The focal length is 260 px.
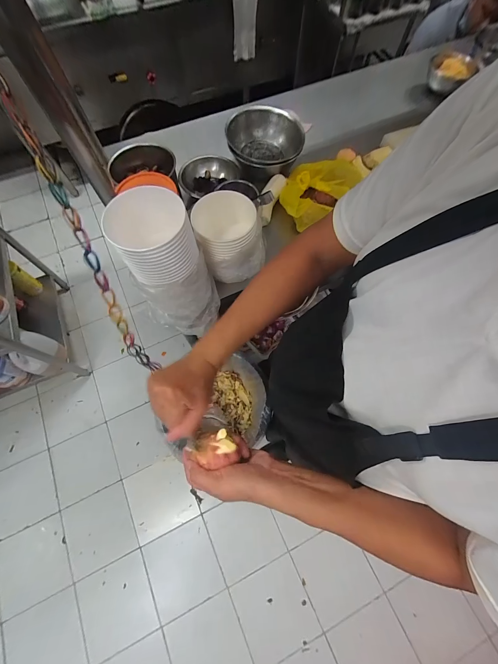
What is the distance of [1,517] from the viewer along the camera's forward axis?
126.9 centimetres

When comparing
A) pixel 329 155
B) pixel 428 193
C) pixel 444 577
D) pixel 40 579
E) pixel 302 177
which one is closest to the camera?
pixel 428 193

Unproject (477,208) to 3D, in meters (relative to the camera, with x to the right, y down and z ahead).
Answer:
(0.169, -0.091, 0.196)

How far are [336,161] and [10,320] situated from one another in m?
1.34

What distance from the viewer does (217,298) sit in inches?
25.31

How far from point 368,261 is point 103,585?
167.4 centimetres

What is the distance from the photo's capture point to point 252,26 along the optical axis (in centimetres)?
183.7

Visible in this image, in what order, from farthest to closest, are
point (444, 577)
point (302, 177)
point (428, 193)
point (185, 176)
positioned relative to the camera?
point (185, 176)
point (302, 177)
point (444, 577)
point (428, 193)

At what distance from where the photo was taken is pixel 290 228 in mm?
785

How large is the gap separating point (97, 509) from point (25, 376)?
2.412ft

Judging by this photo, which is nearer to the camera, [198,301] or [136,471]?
[198,301]

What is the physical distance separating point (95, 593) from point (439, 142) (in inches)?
71.35

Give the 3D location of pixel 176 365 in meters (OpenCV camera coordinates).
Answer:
(-0.102, 0.047, 0.375)

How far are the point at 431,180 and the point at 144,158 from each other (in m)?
0.79

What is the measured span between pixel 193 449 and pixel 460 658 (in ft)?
5.47

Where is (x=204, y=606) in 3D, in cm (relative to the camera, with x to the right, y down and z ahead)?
(-18.9, 117.2, 112.8)

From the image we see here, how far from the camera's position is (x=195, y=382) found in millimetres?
361

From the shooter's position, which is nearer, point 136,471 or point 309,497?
point 309,497

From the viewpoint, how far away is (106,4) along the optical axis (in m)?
1.35

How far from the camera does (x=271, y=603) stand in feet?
3.72

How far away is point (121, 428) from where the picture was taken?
1.40 meters

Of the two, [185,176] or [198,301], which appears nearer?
[198,301]

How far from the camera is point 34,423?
142.7cm
